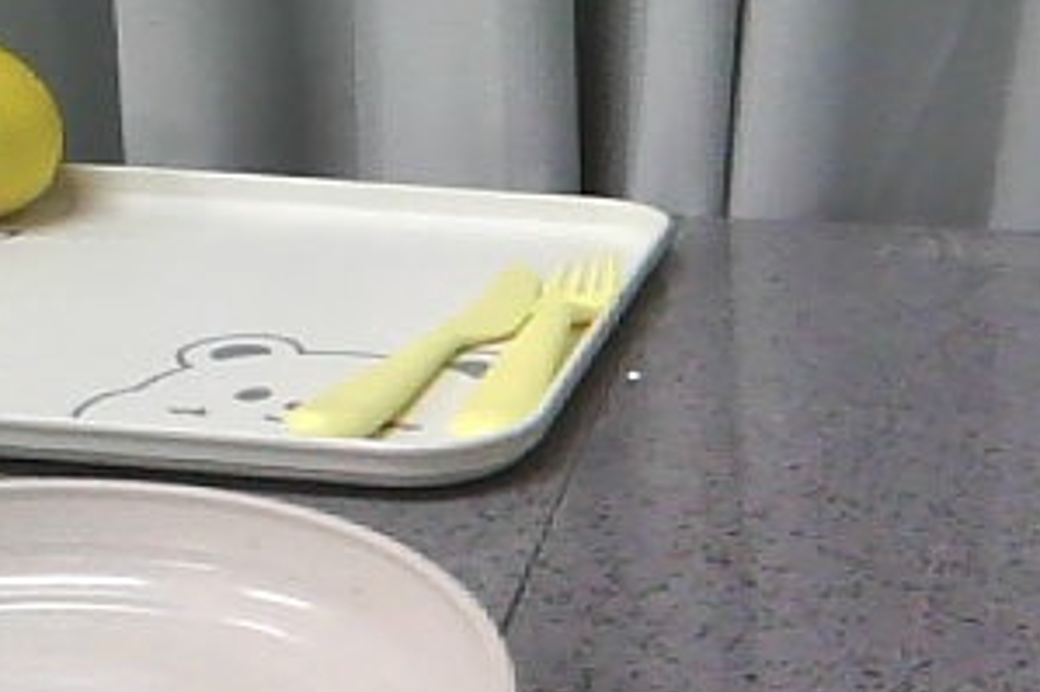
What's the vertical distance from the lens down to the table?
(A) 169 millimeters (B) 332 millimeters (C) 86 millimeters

A

